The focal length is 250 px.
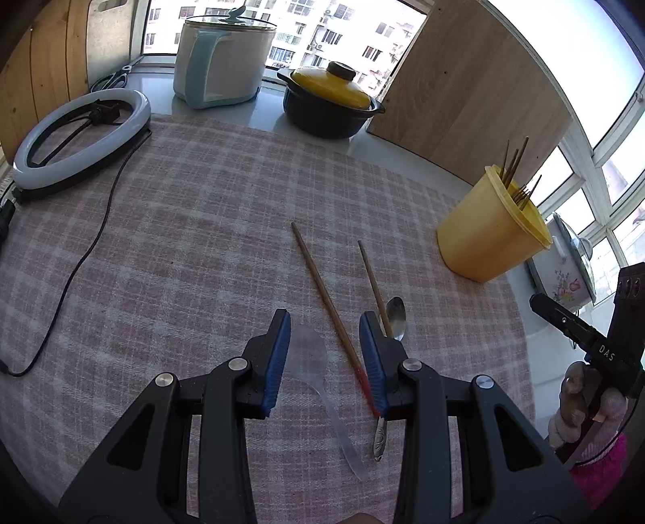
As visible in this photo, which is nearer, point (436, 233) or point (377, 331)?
point (377, 331)

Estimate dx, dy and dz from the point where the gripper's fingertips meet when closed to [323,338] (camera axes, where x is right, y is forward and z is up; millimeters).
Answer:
(0, 82, -40)

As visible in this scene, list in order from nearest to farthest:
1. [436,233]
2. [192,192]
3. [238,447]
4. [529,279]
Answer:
[238,447], [192,192], [436,233], [529,279]

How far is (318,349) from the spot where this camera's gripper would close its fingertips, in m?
0.089

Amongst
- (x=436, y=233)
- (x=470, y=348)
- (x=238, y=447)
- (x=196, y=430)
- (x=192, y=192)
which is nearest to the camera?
(x=238, y=447)

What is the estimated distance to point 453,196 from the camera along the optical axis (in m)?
0.482

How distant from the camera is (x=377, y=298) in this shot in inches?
9.66

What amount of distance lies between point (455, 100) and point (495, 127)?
141mm

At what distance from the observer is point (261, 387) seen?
2.71 inches

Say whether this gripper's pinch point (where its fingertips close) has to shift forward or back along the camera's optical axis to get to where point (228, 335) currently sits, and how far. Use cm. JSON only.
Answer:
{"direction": "forward", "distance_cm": 5.2}

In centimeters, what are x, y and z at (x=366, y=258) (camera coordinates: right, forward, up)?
(4.8, 27.0, -0.4)

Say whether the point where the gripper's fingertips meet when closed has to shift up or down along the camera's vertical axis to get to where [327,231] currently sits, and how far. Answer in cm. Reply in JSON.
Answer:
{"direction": "up", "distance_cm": 6.1}

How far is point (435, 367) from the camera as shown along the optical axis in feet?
0.776

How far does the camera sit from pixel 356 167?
376 mm

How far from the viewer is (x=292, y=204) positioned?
282mm

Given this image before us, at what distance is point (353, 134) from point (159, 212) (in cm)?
34.4

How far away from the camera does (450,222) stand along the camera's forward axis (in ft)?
1.095

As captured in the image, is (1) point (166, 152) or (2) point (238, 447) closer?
(2) point (238, 447)

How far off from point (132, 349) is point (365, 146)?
0.468m

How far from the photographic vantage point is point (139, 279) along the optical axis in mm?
172

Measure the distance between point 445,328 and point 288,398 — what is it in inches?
8.09

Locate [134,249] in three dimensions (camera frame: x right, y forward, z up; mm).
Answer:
(-175, 182, 5)

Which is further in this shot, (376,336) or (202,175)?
(202,175)

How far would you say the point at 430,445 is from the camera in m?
0.043

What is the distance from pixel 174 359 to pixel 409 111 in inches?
21.97

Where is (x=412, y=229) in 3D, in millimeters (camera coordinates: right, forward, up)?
(130, 346, 36)
